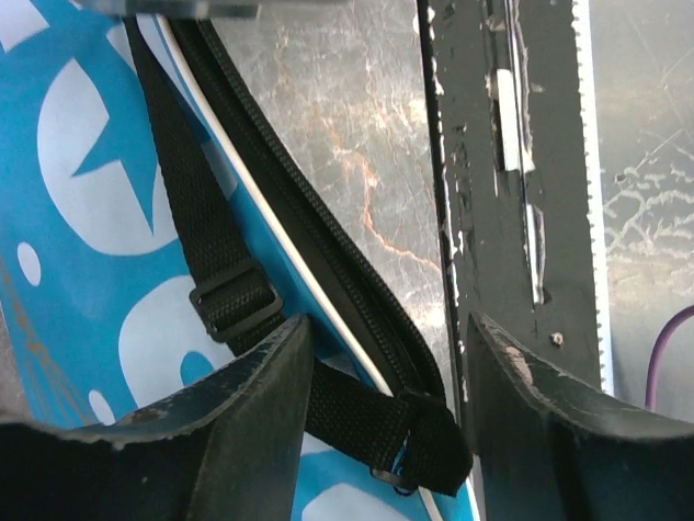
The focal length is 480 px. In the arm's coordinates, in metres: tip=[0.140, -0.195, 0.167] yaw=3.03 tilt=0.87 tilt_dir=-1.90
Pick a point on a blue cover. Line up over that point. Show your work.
Blue cover: at (112, 342)
Spot straight below the gripper: (389, 323)
Error right in the picture ≈ -0.096 m
Error up in the picture ≈ -0.012 m
Picture right, in the arm's axes = (cos(yaw), sin(yaw)) = (cos(3.03), sin(3.03)) = (-0.994, 0.111)
Picture up, in the arm's axes = (-sin(yaw), cos(yaw)) = (-0.111, -0.994)
Move = error right × picture right + error up × picture up = -0.096 × (-0.994, 0.111) + (-0.012) × (-0.111, -0.994) = (0.097, 0.001) m
New position = tip + move = (0.140, -0.195) + (0.097, 0.001) = (0.237, -0.194) m
Length of the move = √(0.097² + 0.001²) = 0.097 m
Lined up before moving (within 0.02 m)? 0.097 ≥ 0.02, so no
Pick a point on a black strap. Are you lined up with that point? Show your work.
Black strap: at (396, 432)
Spot straight below the gripper: (389, 323)
Error right in the picture ≈ -0.003 m
Error up in the picture ≈ -0.028 m
Picture right, in the arm's axes = (cos(yaw), sin(yaw)) = (cos(3.03), sin(3.03)) = (-0.994, 0.111)
Picture up, in the arm's axes = (-sin(yaw), cos(yaw)) = (-0.111, -0.994)
Move = error right × picture right + error up × picture up = -0.003 × (-0.994, 0.111) + (-0.028) × (-0.111, -0.994) = (0.006, 0.027) m
New position = tip + move = (0.140, -0.195) + (0.006, 0.027) = (0.146, -0.168) m
Length of the move = √(0.006² + 0.027²) = 0.028 m
Lined up (within 0.02 m)? 0.028 ≥ 0.02, so no
